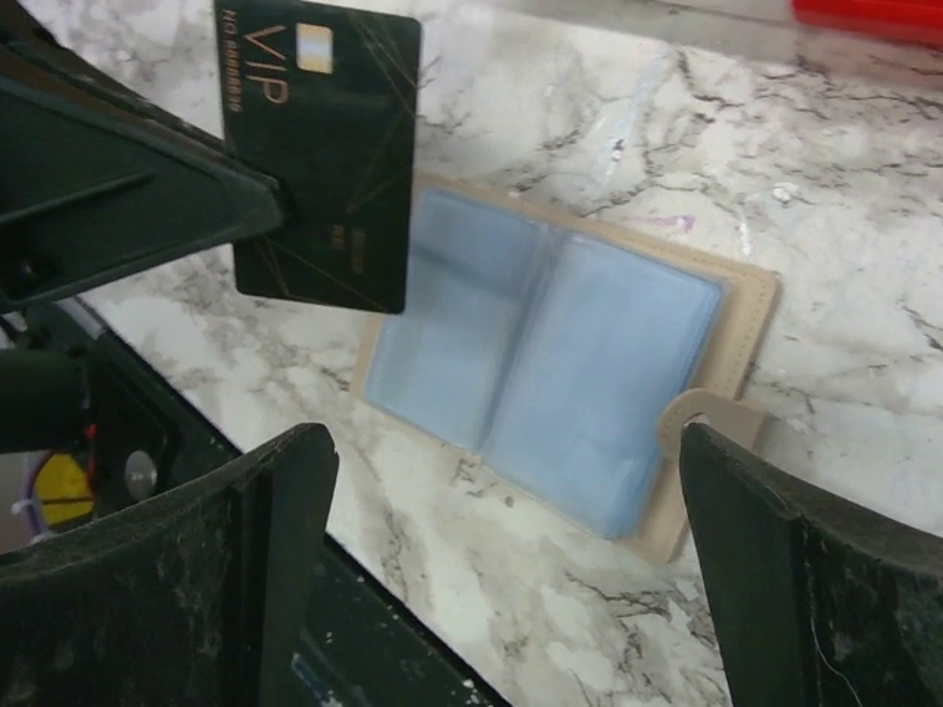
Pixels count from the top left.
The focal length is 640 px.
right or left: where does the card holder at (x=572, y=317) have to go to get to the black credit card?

left

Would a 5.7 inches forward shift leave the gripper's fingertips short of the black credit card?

No.

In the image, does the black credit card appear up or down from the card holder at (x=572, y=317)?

up

